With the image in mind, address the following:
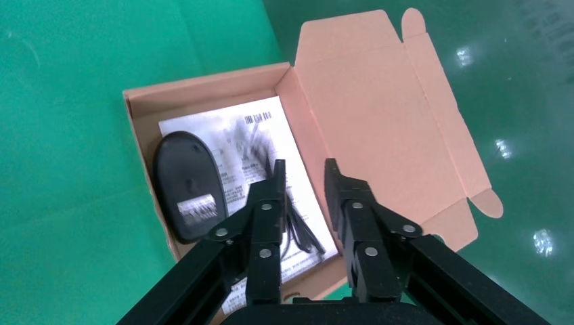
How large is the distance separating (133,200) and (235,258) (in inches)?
9.43

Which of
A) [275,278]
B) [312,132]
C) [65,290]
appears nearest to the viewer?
[275,278]

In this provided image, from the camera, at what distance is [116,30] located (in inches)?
12.75

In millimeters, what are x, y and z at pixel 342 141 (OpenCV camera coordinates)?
(61, -28, 336)

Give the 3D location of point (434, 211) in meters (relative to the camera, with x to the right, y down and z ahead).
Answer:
(0.183, 0.057, 0.368)

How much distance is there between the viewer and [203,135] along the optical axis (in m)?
0.332

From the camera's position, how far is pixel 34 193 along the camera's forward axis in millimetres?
260

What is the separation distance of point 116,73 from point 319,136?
229 mm

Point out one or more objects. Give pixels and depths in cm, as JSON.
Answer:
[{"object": "leaflet", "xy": [251, 133], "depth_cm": 35.5}, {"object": "mouse", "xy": [185, 186], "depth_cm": 30.2}]

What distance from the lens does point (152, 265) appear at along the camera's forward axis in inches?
11.34

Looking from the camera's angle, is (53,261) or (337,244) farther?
(337,244)

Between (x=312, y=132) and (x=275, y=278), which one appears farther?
(x=312, y=132)

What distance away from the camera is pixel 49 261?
0.834 feet

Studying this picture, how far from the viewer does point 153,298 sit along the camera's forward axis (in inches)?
2.82

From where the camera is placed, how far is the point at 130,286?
0.276 metres

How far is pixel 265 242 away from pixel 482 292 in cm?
5.8

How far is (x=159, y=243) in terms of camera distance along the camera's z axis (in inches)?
11.60

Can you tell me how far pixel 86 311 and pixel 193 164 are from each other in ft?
0.527
